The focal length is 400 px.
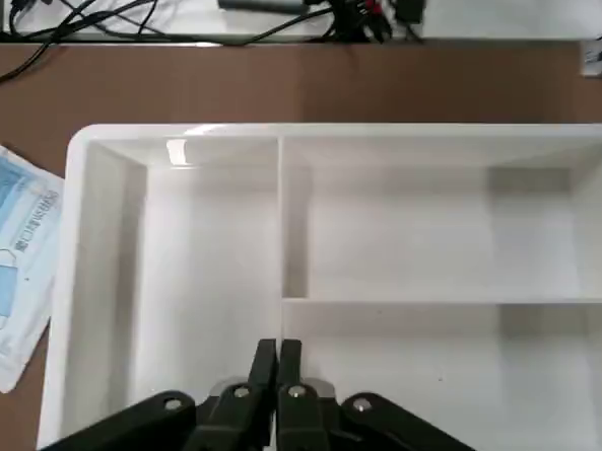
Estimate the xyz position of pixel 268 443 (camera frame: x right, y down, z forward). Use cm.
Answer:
(-1.0, 6.8, 12.0)

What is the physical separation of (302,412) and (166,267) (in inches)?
4.69

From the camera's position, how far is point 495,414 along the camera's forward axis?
7.34 inches

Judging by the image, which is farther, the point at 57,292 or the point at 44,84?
the point at 44,84

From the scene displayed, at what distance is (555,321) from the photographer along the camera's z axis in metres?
0.19

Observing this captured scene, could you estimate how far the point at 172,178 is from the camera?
197 mm

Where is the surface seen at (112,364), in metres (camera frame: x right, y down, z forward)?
(-0.087, 0.065, 0.180)

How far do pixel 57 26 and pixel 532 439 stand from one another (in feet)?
1.88

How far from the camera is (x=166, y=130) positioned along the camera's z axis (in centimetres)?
17.2

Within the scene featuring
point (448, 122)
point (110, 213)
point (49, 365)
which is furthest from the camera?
point (448, 122)

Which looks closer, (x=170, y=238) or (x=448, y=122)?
(x=170, y=238)

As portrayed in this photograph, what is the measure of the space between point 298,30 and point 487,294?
37.2cm

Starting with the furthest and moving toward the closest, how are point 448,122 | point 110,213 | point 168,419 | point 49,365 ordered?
point 448,122
point 110,213
point 49,365
point 168,419

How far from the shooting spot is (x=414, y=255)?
0.20 m

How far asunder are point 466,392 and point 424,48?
1.262 ft

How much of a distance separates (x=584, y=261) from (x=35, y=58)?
0.55m

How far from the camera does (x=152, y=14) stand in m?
0.45

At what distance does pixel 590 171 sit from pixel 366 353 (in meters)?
0.14

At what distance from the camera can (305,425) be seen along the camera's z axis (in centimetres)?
8.8

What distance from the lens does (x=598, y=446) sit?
0.18 m

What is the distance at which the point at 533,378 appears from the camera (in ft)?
0.62

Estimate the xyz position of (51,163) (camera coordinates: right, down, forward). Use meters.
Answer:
(-0.284, -0.070, 0.446)

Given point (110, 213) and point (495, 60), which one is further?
point (495, 60)
